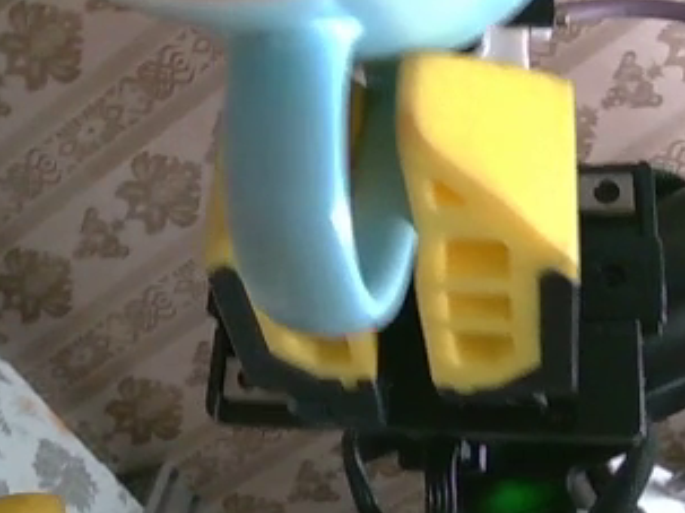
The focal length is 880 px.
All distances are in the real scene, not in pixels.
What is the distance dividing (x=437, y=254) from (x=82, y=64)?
576mm

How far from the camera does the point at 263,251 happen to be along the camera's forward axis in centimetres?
9.6

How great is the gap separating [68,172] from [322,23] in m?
0.630

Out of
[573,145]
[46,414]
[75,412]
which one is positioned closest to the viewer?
[573,145]

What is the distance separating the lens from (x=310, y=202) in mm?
93

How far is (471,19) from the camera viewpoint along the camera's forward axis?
0.115m

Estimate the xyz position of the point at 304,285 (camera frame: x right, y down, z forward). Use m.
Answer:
(-0.004, 0.003, 0.098)

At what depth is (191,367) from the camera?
0.740 metres

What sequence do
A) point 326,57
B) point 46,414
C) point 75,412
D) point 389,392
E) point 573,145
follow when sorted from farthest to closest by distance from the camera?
point 75,412, point 46,414, point 389,392, point 573,145, point 326,57

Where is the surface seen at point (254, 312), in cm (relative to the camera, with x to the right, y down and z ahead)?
(-1.5, 1.0, 15.6)

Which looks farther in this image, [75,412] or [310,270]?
[75,412]

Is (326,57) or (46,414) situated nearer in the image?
(326,57)

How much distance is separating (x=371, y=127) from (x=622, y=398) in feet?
0.282

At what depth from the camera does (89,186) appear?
27.07 inches

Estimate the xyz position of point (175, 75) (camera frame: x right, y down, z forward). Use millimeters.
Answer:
(-124, -135, 651)

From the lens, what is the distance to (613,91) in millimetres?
649

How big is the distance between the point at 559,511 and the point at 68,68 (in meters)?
0.509

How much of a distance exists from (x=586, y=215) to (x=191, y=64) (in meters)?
0.496

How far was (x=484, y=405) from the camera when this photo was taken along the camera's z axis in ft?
0.590

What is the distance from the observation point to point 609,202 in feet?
0.654

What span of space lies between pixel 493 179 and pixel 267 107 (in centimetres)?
4.5

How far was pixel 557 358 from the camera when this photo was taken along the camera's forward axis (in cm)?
15.0

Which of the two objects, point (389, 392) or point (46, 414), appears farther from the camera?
point (46, 414)
